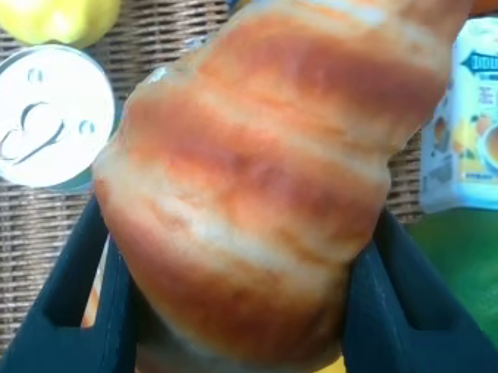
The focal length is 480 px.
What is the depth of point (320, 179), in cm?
8.3
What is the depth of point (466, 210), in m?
0.189
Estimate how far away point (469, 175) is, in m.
0.189
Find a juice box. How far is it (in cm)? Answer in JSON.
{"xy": [492, 116], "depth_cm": 19.1}
